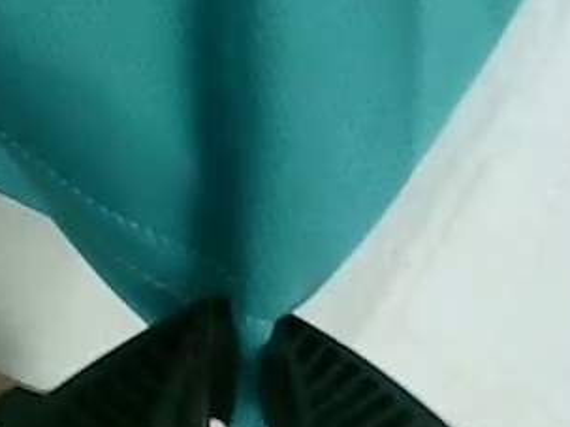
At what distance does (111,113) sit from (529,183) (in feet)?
0.281

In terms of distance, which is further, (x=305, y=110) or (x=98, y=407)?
(x=305, y=110)

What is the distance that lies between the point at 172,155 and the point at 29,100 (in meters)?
0.025

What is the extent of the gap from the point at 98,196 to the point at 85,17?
0.031 meters

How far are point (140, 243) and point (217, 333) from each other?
28mm

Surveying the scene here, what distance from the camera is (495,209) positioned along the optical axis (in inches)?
6.88

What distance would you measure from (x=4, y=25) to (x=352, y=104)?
0.058 meters

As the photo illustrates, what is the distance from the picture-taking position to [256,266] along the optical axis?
14.2 cm

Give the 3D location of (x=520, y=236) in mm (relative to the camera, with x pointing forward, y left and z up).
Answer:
(177, -49, -5)

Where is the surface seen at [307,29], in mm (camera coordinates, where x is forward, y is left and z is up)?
(138, -4, 30)

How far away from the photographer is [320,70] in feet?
0.457

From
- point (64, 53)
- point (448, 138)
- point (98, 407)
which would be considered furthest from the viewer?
point (448, 138)

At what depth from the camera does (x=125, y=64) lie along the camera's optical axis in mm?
141

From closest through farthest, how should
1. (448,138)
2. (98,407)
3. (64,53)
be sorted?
(98,407) < (64,53) < (448,138)

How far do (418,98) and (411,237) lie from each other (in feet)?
0.115

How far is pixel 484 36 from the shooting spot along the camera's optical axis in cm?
15.7

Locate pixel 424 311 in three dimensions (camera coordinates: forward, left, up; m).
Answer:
(0.181, -0.030, -0.021)

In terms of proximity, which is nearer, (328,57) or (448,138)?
(328,57)

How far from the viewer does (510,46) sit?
0.163 m

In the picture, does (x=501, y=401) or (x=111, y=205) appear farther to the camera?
(x=501, y=401)

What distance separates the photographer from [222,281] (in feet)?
0.483

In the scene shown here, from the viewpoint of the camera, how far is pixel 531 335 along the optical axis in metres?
0.186

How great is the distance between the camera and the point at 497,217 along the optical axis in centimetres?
17.5
